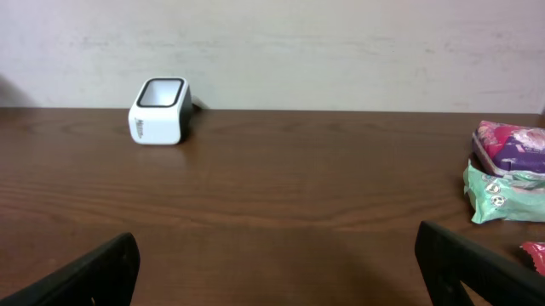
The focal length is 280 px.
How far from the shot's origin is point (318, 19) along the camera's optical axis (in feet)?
1.677

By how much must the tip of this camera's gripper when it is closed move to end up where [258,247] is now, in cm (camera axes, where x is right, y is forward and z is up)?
(-1.2, 20.3, -6.9)

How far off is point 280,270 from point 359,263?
81 mm

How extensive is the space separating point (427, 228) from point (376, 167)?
1.168 feet

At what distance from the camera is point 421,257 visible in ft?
0.304

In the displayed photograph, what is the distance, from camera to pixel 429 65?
21.56 inches

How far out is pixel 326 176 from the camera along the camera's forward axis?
1.338 feet

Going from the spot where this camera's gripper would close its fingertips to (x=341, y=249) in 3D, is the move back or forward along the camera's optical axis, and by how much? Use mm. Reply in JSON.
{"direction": "forward", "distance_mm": 200}

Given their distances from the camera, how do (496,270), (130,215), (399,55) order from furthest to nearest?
(399,55), (130,215), (496,270)

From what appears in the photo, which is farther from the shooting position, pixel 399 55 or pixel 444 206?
pixel 399 55

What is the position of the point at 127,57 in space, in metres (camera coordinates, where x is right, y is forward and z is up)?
(-0.292, 0.562, 0.194)

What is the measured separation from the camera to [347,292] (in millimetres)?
254

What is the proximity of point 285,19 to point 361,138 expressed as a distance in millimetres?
262

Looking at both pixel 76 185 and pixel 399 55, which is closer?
pixel 76 185

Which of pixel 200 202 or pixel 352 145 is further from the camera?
pixel 352 145

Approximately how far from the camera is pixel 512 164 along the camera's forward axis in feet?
1.161

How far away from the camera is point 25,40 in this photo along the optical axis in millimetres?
555

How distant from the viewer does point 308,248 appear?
0.296m

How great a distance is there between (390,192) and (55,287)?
0.379 m

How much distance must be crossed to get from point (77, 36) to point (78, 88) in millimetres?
113

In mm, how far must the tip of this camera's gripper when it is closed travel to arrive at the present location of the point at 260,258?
206

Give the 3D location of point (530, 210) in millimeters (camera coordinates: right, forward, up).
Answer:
(297, 312, -67)

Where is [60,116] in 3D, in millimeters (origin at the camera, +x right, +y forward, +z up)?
(-452, 589, 75)

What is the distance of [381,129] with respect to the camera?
1.753ft

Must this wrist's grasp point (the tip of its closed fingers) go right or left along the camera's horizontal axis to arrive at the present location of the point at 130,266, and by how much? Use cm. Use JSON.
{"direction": "left", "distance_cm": 4.6}

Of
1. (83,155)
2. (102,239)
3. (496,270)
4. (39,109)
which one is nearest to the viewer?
(496,270)

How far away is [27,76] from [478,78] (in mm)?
952
